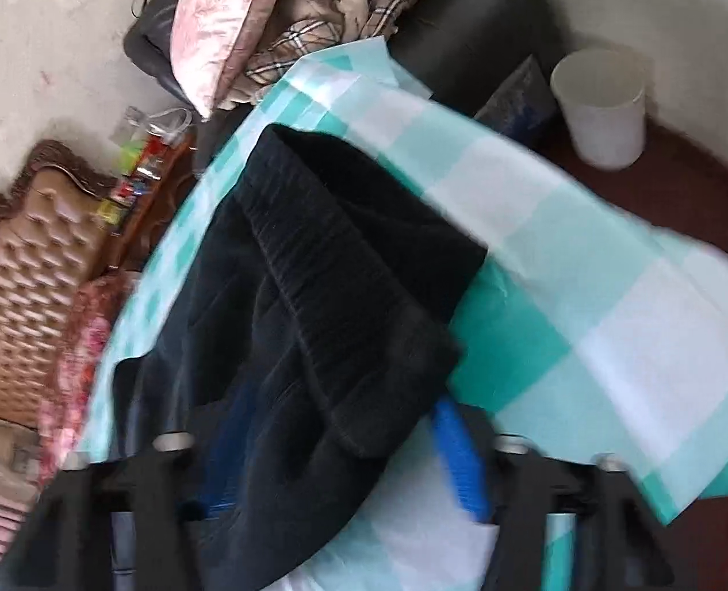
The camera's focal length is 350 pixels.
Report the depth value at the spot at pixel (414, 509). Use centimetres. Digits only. 13.2
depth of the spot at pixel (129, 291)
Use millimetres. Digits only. 1134
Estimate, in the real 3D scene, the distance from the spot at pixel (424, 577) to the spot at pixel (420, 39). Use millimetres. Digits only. 748
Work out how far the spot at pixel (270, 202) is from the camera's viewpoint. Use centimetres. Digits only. 16.7
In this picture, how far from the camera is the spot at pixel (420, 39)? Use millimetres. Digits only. 537
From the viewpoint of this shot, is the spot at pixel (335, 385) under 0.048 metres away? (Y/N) N.
